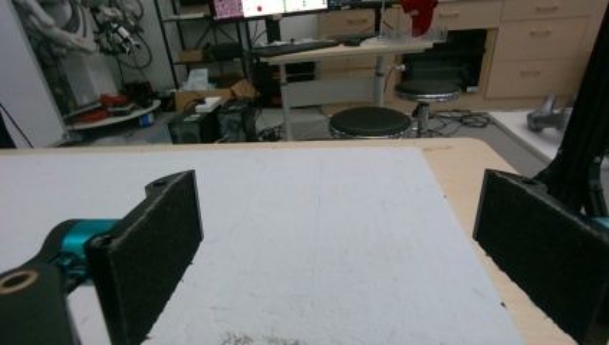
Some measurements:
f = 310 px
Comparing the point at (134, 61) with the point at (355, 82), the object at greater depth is the point at (134, 61).
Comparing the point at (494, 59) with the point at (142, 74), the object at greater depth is the point at (142, 74).
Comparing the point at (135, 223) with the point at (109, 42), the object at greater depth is the point at (109, 42).
